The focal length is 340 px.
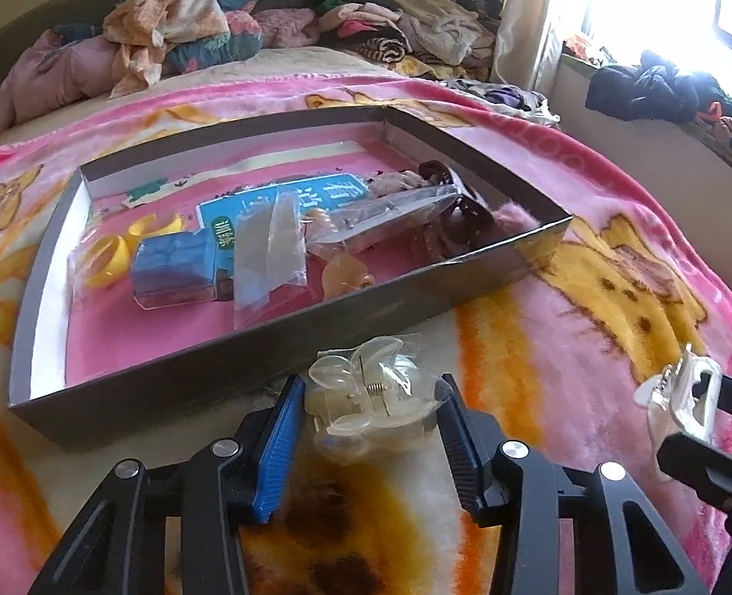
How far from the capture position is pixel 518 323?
170 mm

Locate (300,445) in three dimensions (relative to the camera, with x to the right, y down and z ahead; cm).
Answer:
(-2.4, 5.4, 11.5)

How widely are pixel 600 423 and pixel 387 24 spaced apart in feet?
5.429

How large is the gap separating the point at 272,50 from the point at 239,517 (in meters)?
1.520

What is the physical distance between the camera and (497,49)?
1.281 m

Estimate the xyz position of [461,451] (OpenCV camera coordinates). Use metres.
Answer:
(0.025, 0.040, 0.081)

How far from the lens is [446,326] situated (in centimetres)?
16.2

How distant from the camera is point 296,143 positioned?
0.289 m

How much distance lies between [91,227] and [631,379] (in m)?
0.376

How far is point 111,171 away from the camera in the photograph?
0.696 feet

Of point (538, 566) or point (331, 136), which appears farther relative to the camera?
point (331, 136)

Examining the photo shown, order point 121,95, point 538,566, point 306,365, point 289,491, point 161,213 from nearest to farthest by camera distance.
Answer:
point 538,566 → point 289,491 → point 306,365 → point 161,213 → point 121,95

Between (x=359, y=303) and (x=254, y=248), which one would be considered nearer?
(x=359, y=303)

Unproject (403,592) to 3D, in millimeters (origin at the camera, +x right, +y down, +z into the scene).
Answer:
(13, 100, 83)

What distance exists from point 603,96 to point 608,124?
0.451 feet

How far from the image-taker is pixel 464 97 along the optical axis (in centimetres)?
51.2

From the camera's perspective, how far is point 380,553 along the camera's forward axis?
3.61 inches

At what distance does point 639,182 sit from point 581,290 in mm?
1476

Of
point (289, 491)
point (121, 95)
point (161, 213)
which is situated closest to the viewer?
point (289, 491)

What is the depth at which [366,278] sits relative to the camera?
0.155 meters

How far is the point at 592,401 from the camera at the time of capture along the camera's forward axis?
0.137 metres

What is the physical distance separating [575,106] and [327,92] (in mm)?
1513

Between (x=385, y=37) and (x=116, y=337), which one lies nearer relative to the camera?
(x=116, y=337)
